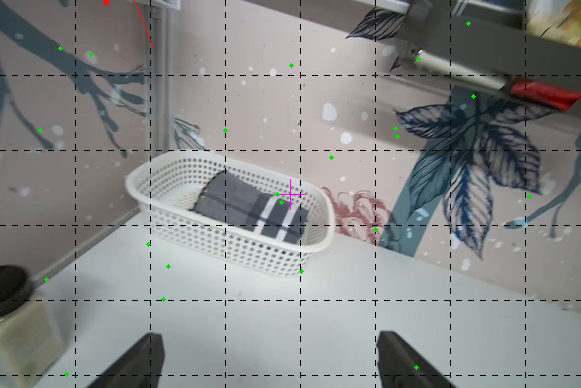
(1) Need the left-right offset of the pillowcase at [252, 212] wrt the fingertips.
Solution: Left 0.038 meters.
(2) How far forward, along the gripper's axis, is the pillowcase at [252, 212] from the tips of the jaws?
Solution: Approx. 0.328 meters.
